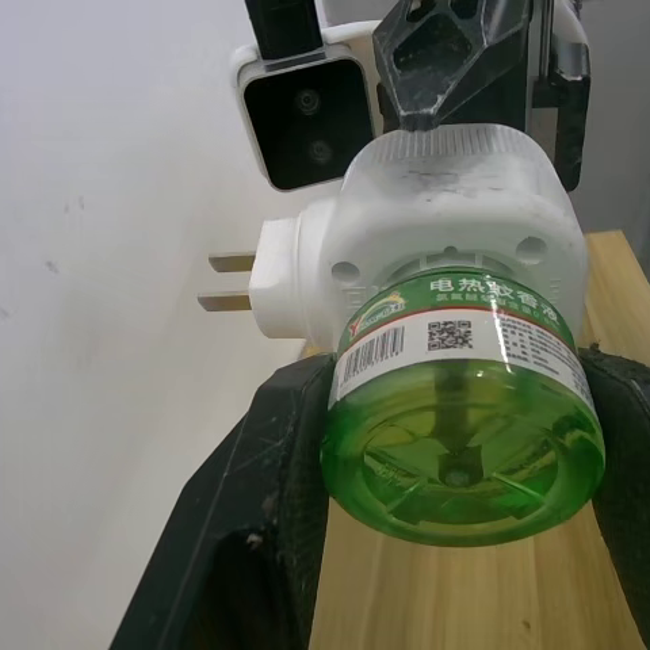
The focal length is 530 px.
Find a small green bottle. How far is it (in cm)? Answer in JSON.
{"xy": [465, 436], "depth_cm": 8.0}
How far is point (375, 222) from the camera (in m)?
0.099
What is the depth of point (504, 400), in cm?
7.5
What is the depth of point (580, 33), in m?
0.134
